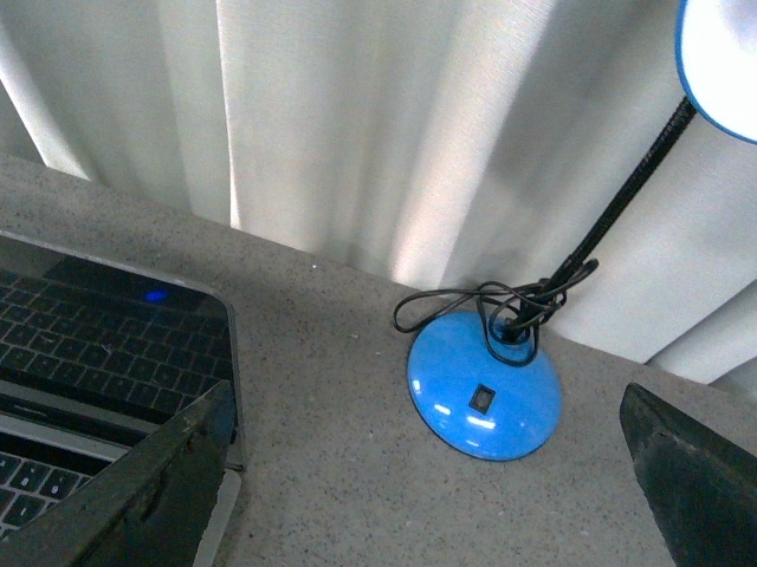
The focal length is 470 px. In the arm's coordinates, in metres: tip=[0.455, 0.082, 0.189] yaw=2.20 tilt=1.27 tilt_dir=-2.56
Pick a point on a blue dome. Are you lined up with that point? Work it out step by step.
Blue dome: pixel (483, 399)
Spot straight below the gripper: below the picture
Offset right in the picture ≈ 0.114 m
Offset up in the picture ≈ 0.137 m
Picture right, in the arm's axes = (cos(yaw), sin(yaw)) = (cos(2.20), sin(2.20)) = (-0.589, 0.808)
Picture up, in the arm's axes = (-sin(yaw), cos(yaw)) = (-0.808, -0.589)
Move = offset right · picture right + offset up · picture up = 0.114 · (-0.589, 0.808) + 0.137 · (-0.808, -0.589) = (-0.178, 0.011) m
New position = tip + move = (0.455, 0.082) + (-0.178, 0.011) = (0.277, 0.093) m
Length of the move = √((-0.178)² + 0.011²) = 0.178 m
Lined up (within 0.02 m)? 0.178 ≥ 0.02, so no
